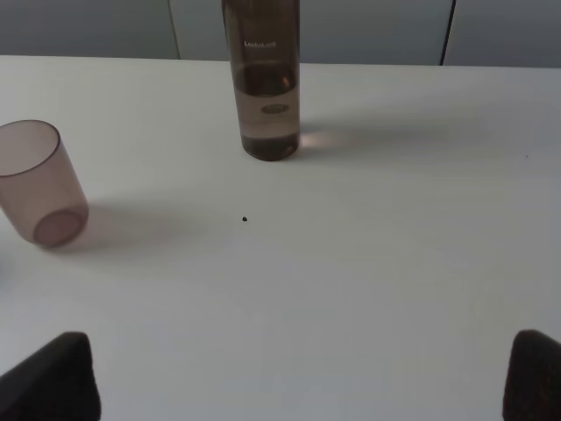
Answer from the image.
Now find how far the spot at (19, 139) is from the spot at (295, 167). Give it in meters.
0.242 meters
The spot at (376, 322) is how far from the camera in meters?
0.404 meters
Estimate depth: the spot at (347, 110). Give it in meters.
0.580 meters
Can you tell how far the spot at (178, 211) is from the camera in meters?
0.486 meters
